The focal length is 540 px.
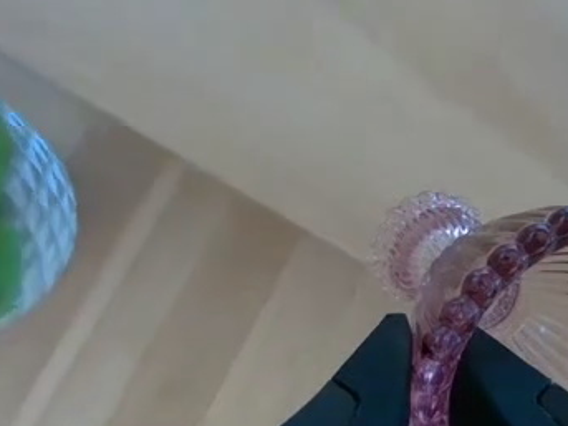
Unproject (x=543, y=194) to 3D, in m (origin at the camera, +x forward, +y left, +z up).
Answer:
(0.217, -0.112, 0.008)

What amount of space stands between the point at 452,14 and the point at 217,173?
115 mm

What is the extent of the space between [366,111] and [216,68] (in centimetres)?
5.7

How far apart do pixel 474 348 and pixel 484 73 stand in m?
0.17

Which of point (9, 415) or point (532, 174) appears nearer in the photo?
point (532, 174)

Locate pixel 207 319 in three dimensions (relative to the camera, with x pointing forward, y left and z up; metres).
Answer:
(0.338, 0.045, -0.065)

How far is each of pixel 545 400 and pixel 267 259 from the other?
28.6 cm

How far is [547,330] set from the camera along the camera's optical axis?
0.404 feet

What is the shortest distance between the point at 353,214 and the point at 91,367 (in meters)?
0.20

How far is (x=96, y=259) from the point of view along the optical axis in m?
0.33

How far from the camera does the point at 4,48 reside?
0.624ft

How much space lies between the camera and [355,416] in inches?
2.45

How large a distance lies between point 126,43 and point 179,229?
158mm

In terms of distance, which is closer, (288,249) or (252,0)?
(252,0)

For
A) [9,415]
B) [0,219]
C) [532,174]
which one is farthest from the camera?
[9,415]

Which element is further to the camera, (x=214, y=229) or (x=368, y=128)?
(x=214, y=229)

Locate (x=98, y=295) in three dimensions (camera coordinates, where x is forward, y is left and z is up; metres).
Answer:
(0.329, 0.105, -0.049)

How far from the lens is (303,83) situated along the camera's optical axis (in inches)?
8.04

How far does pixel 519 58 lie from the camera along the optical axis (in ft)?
0.72

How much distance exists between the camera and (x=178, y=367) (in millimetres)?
334

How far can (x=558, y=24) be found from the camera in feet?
0.73

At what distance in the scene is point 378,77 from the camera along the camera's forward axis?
8.21 inches

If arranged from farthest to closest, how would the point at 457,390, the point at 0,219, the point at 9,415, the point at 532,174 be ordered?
the point at 9,415 > the point at 532,174 > the point at 0,219 > the point at 457,390
